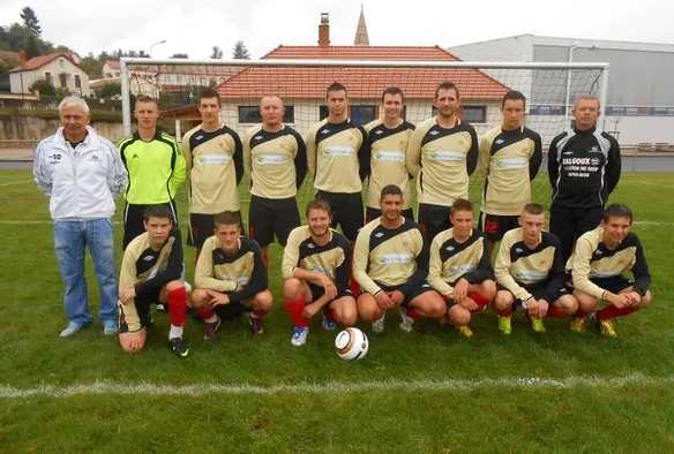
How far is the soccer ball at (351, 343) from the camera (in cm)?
334.0
